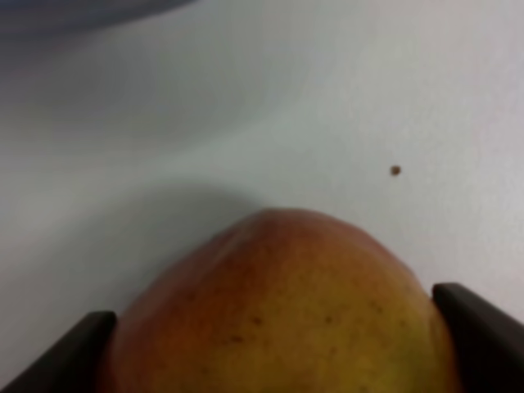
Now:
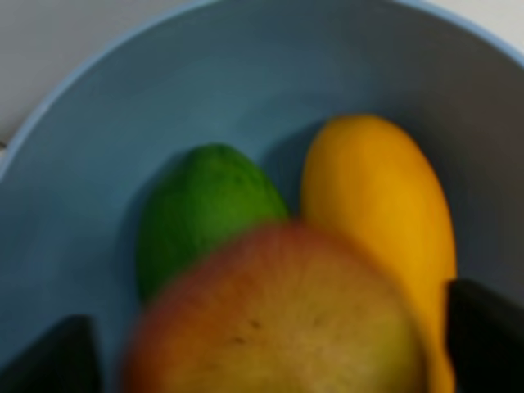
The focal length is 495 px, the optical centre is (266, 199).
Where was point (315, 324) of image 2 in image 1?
moved
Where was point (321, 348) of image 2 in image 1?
moved
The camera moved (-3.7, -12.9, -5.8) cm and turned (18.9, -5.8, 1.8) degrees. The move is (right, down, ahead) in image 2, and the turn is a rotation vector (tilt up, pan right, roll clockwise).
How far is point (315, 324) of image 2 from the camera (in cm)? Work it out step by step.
In image 1: it moved, so can't triangulate
Depth by eye ≈ 9.7 cm
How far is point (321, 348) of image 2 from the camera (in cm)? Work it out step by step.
In image 1: it moved, so can't triangulate
Depth by eye ≈ 9.6 cm
